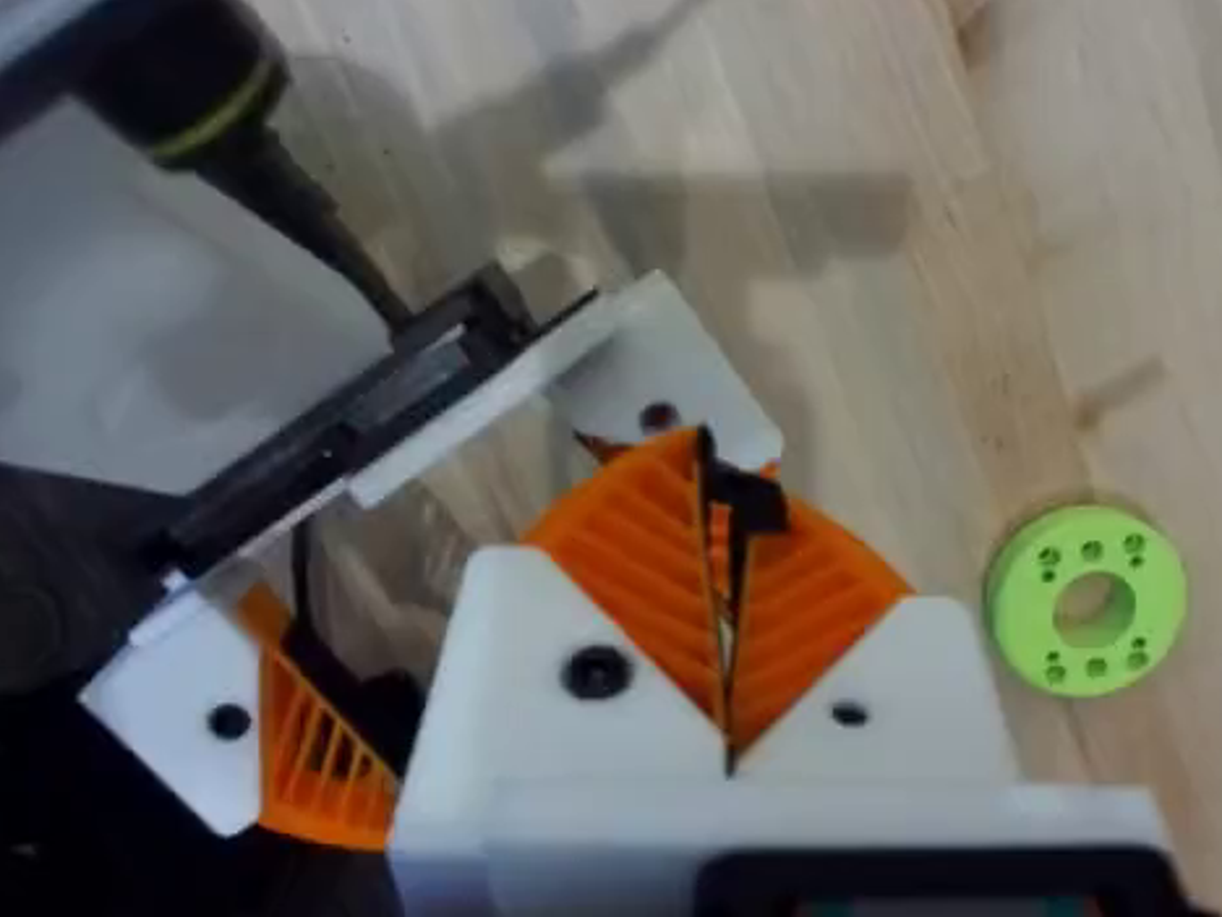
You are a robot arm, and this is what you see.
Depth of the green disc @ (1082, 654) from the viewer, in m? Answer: 0.429 m
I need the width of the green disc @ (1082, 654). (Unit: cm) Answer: 8.9 cm
